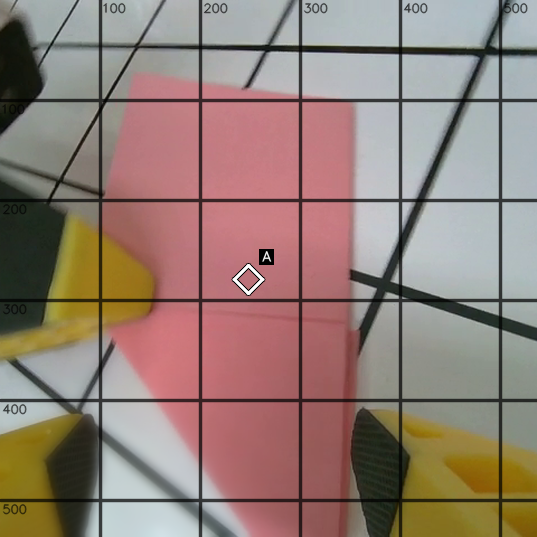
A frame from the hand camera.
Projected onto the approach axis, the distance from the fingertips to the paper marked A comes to 8.5 cm.
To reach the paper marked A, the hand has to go right.
